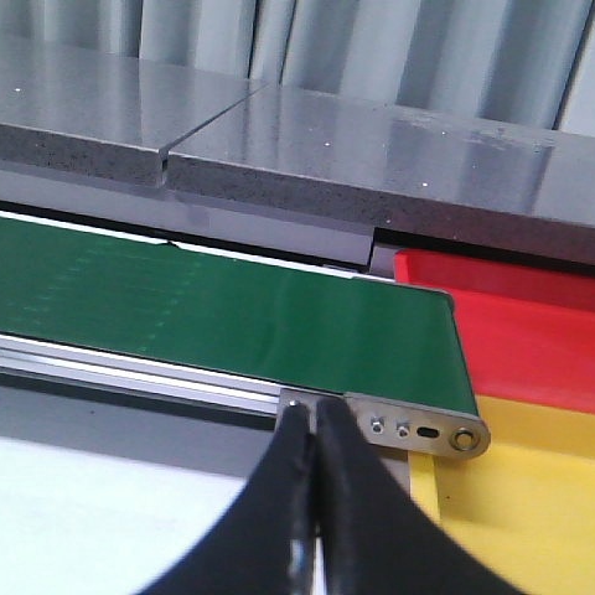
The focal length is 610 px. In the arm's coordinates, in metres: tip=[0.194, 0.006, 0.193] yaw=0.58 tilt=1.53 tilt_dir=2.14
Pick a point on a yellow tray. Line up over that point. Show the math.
Yellow tray: at (579, 502)
Spot straight below the gripper: below the picture
Gap right in the picture ≈ 0.170 m
Gap up in the picture ≈ 0.192 m
Picture right, in the arm's axes = (cos(yaw), sin(yaw)) = (cos(0.58), sin(0.58)) = (0.836, 0.548)
Picture up, in the arm's axes = (-sin(yaw), cos(yaw)) = (-0.548, 0.836)
Move = gap right × picture right + gap up × picture up = 0.170 × (0.836, 0.548) + 0.192 × (-0.548, 0.836) = (0.037, 0.254) m
Target = tip + move = (0.194, 0.006) + (0.037, 0.254) = (0.231, 0.260) m
Distance to move = √(0.037² + 0.254²) = 0.257 m
Lined up before moving (within 0.02 m)? 0.257 ≥ 0.02, so no
